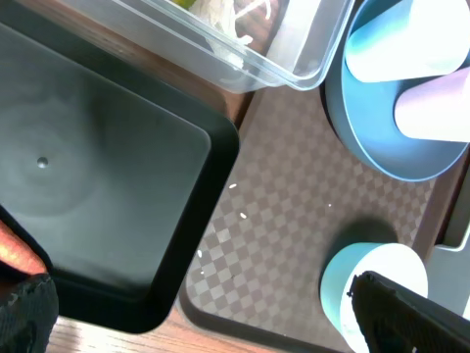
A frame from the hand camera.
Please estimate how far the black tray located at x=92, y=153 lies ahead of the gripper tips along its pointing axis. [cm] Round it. 17 centimetres.
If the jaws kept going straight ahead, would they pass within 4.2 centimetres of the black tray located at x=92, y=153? No.
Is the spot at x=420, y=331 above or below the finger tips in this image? Below.
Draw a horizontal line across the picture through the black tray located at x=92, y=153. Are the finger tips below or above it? Below.
